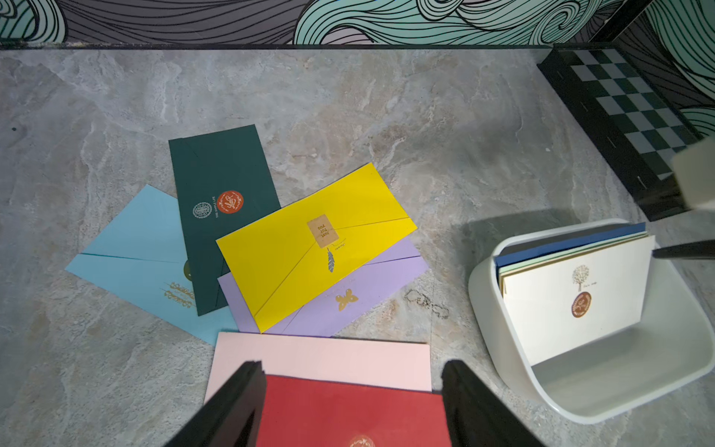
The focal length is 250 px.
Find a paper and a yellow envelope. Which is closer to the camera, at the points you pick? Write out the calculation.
Paper: pixel (378, 364), depth ≈ 26.3 cm
Yellow envelope: pixel (289, 255), depth ≈ 29.2 cm
Compare the depths: 26.3 < 29.2
Closer to the camera: paper
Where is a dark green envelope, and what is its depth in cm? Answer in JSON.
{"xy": [224, 182], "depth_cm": 31.3}
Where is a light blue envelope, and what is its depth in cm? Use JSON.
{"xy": [132, 261], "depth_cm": 27.3}
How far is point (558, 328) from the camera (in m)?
0.283
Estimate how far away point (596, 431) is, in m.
0.272
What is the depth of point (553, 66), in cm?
50.2
